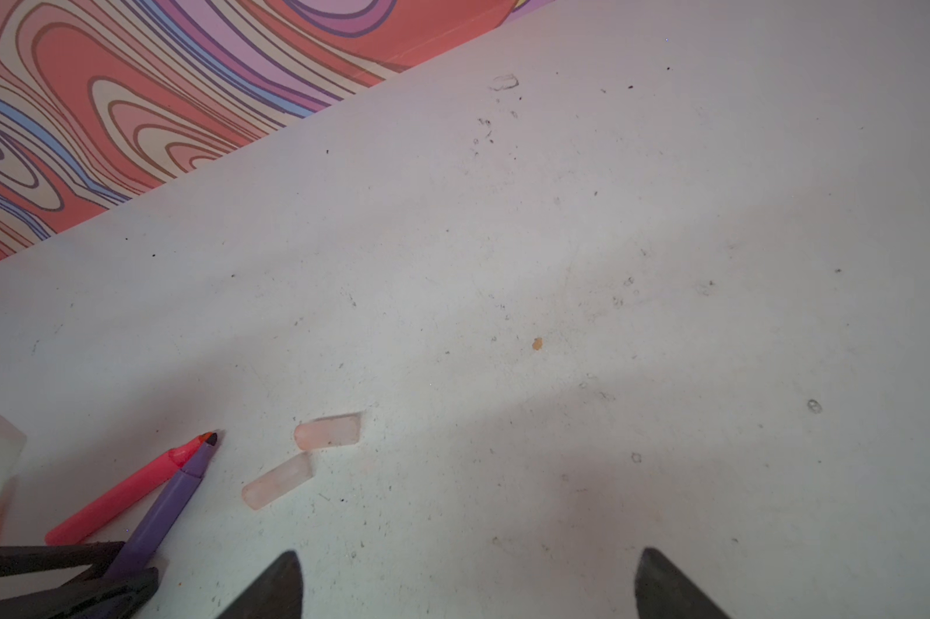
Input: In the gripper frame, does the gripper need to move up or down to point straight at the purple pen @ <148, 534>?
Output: Down.
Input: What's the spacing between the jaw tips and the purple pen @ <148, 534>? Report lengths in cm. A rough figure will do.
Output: About 24 cm.
